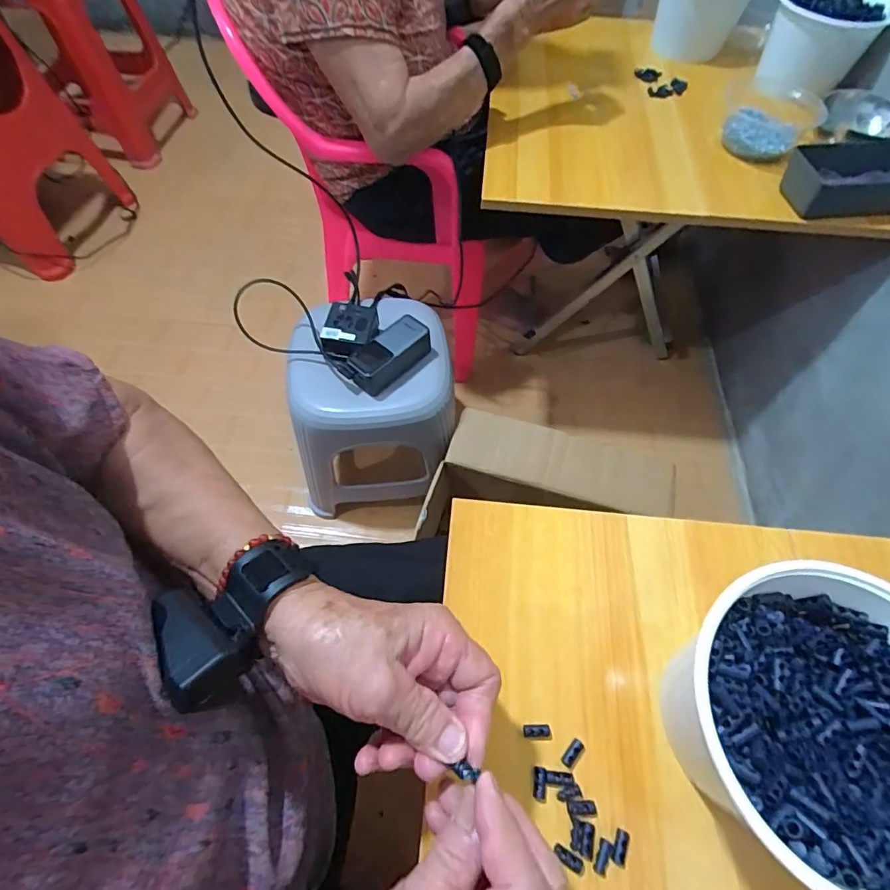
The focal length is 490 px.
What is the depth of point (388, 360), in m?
0.728
